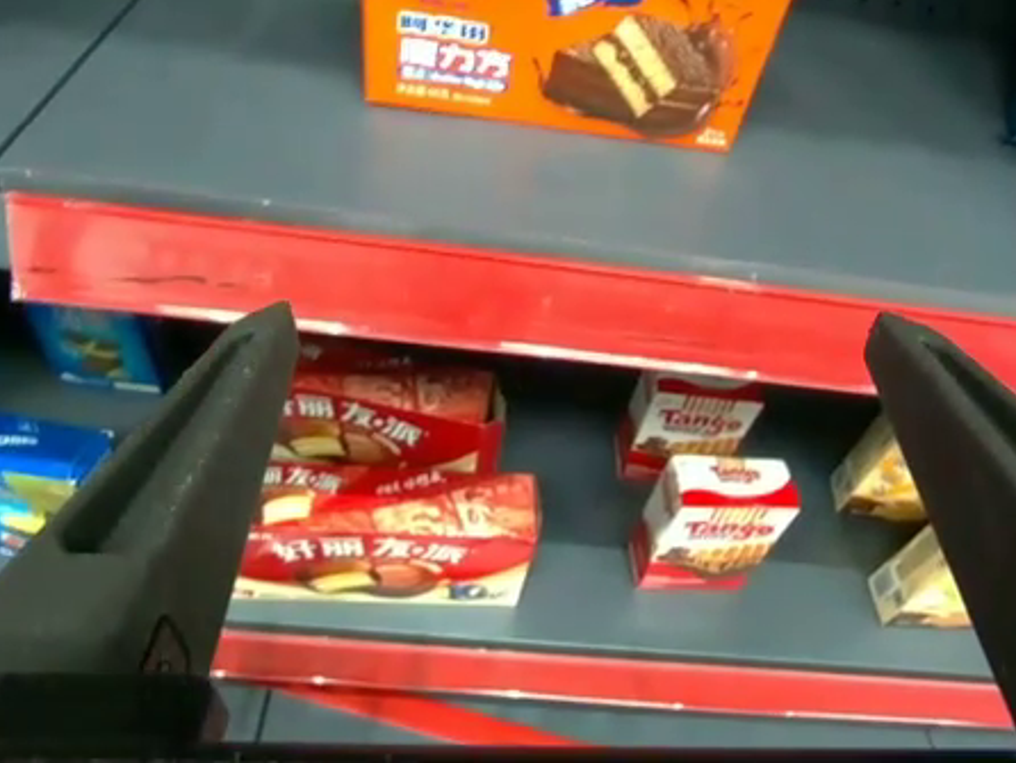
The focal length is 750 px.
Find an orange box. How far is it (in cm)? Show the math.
Position in the image: (584, 35)
Edge pixels: (363, 47), (773, 47)
Size in pixels = 773 - 363 = 410 px
Actual size ≈ 18.1 cm
Depth = focal length * actual size / size in pixels = 750 * 18.1 / 410 = 33.1 cm
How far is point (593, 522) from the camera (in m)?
0.686
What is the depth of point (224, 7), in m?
0.397
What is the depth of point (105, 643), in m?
0.067
